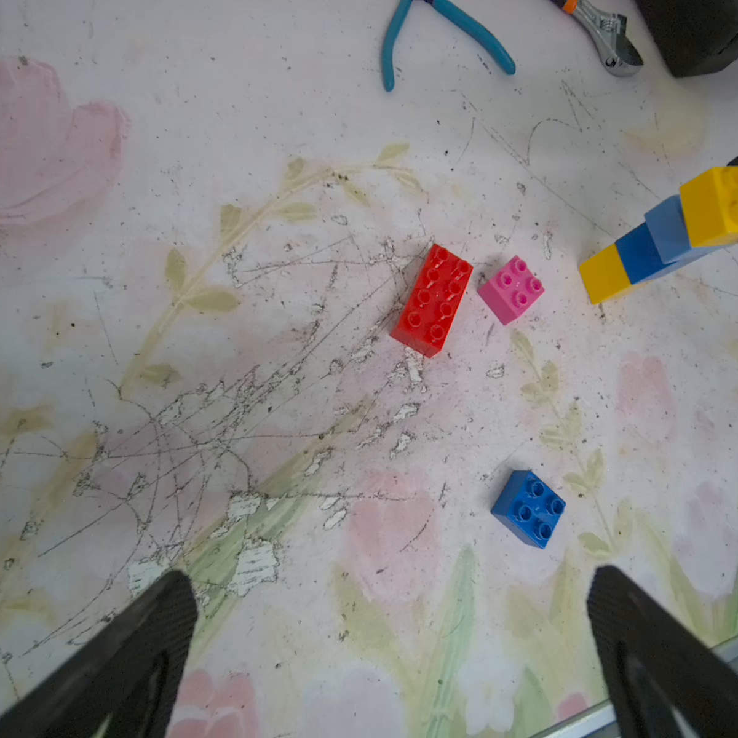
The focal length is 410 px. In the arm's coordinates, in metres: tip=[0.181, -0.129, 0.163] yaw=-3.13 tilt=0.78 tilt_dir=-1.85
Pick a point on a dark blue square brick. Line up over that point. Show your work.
Dark blue square brick: pixel (529, 508)
Spot straight below the gripper: (320, 529)
Error right in the image ≈ 0.121 m
Error up in the image ≈ 0.010 m
Image right, in the arm's axes = (cos(yaw), sin(yaw)) = (cos(-3.13), sin(-3.13)) = (-1.000, -0.012)
Image up, in the arm's axes = (-sin(yaw), cos(yaw)) = (0.012, -1.000)
Move = error right · image right + error up · image up = 0.121 · (-1.000, -0.012) + 0.010 · (0.012, -1.000) = (-0.121, -0.011) m
Target = tip + move = (0.181, -0.129) + (-0.121, -0.011) = (0.060, -0.140) m
Distance to move = √((-0.121)² + (-0.011)²) = 0.121 m
Lined up already (within 0.02 m)? 0.121 ≥ 0.02, so no
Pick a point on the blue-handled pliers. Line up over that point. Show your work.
Blue-handled pliers: pixel (480, 29)
Spot straight below the gripper: (320, 529)
Error right in the image ≈ 0.115 m
Error up in the image ≈ 0.364 m
Image right, in the arm's axes = (cos(yaw), sin(yaw)) = (cos(-3.13), sin(-3.13)) = (-1.000, -0.012)
Image up, in the arm's axes = (-sin(yaw), cos(yaw)) = (0.012, -1.000)
Move = error right · image right + error up · image up = 0.115 · (-1.000, -0.012) + 0.364 · (0.012, -1.000) = (-0.111, -0.365) m
Target = tip + move = (0.181, -0.129) + (-0.111, -0.365) = (0.070, -0.494) m
Distance to move = √((-0.111)² + (-0.365)²) = 0.382 m
Lined up already (within 0.02 m)? 0.382 ≥ 0.02, so no
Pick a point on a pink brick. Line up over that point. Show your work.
Pink brick: pixel (513, 288)
Spot straight below the gripper: (320, 529)
Error right in the image ≈ 0.124 m
Error up in the image ≈ 0.145 m
Image right, in the arm's axes = (cos(yaw), sin(yaw)) = (cos(-3.13), sin(-3.13)) = (-1.000, -0.012)
Image up, in the arm's axes = (-sin(yaw), cos(yaw)) = (0.012, -1.000)
Move = error right · image right + error up · image up = 0.124 · (-1.000, -0.012) + 0.145 · (0.012, -1.000) = (-0.122, -0.146) m
Target = tip + move = (0.181, -0.129) + (-0.122, -0.146) = (0.059, -0.275) m
Distance to move = √((-0.122)² + (-0.146)²) = 0.190 m
Lined up already (within 0.02 m)? 0.190 ≥ 0.02, so no
